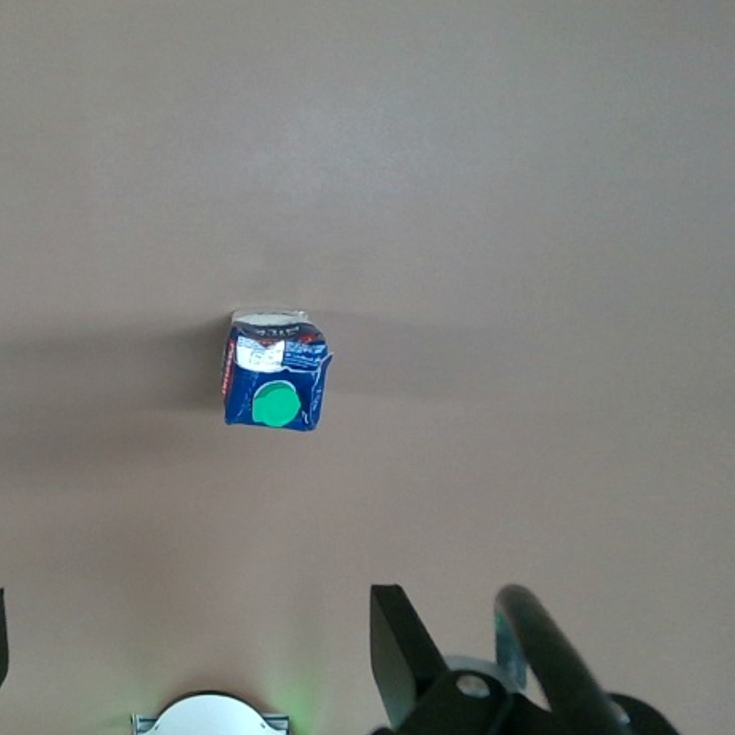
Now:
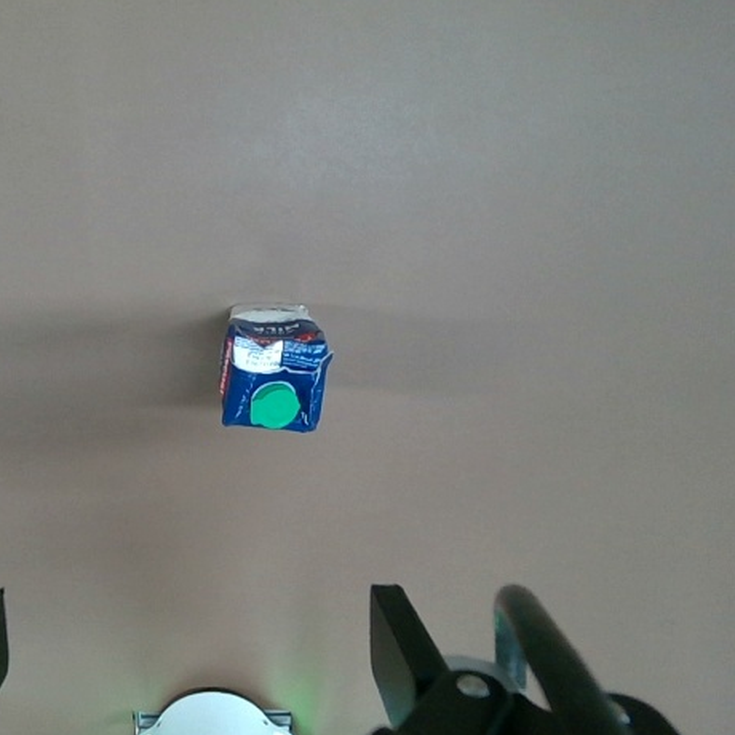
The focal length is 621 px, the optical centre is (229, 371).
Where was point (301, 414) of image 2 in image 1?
[301, 413]
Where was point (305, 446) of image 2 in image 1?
[306, 446]
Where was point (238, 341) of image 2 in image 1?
[241, 341]
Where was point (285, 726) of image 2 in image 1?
[282, 729]
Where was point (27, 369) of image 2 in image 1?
[32, 372]
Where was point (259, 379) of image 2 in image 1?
[261, 378]
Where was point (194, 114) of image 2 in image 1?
[198, 124]
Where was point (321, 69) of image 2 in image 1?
[322, 82]
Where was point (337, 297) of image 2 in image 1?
[336, 303]
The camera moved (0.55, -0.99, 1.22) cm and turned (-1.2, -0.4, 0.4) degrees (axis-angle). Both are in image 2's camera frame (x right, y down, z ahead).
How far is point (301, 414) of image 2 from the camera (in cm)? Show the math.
In image 1: (301, 413)
Lens distortion: small
With the camera's turn undone = (301, 413) rotated by (1.2, 0.4, -0.4) degrees = (306, 399)
Parallax in y = 399 - 414 = -15 px
Pixels from centre = 399 - 371 = 28 px
Depth = (focal length * move down - pixels from centre * move ahead) / parallax = (621 * (-0.99) - 28 * 1.22) / (-15) = (-614.79 - 34.16) / (-15) = -648.95 / (-15) = 43.3 cm
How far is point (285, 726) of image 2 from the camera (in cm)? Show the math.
In image 1: (282, 729)
Lens distortion: small
With the camera's turn undone = (282, 729) rotated by (1.2, 0.4, -0.4) degrees = (288, 712)
Parallax in y = 712 - 726 = -14 px
Pixels from centre = 712 - 371 = 341 px
Depth = (focal length * move down - pixels from centre * move ahead) / parallax = (621 * (-0.99) - 341 * 1.22) / (-14) = (-614.79 - 416.02) / (-14) = -1030.81 / (-14) = 73.6 cm
